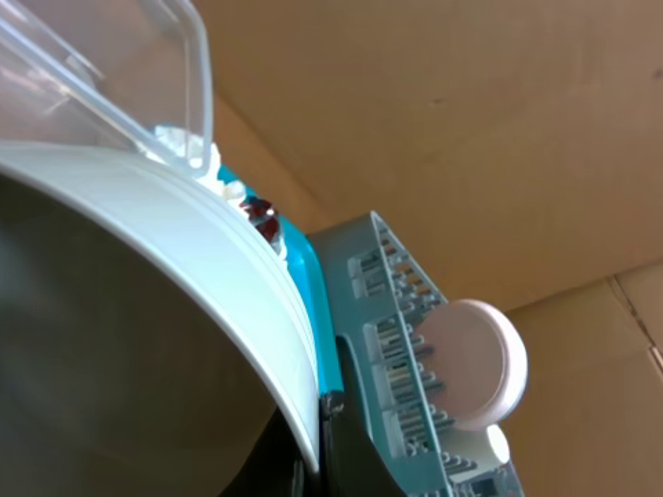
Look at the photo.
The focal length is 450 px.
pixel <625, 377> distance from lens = 105cm
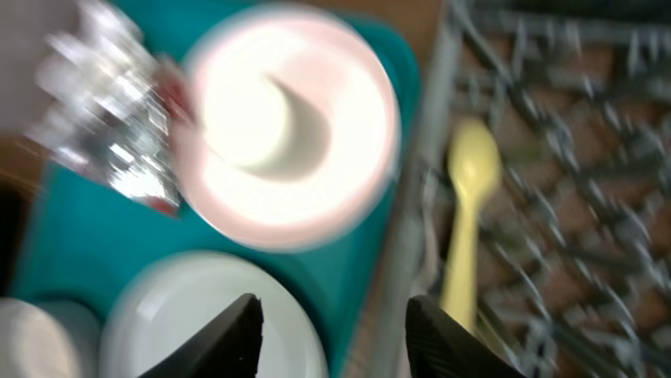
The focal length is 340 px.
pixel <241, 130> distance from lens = 20cm
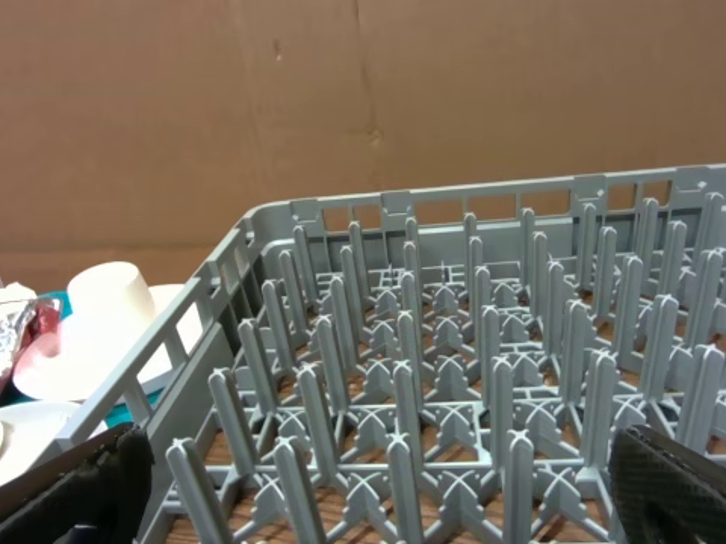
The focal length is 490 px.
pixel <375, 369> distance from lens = 37cm
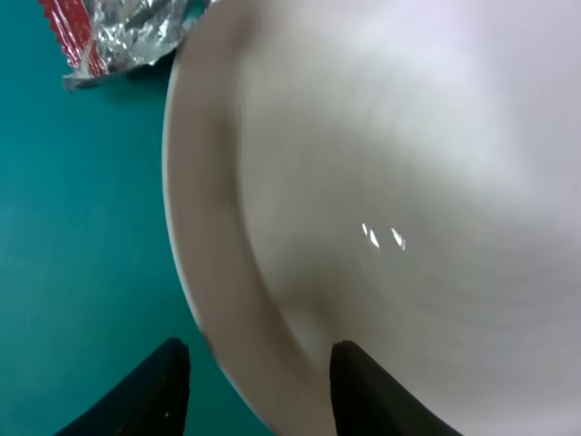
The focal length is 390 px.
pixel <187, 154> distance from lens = 10cm
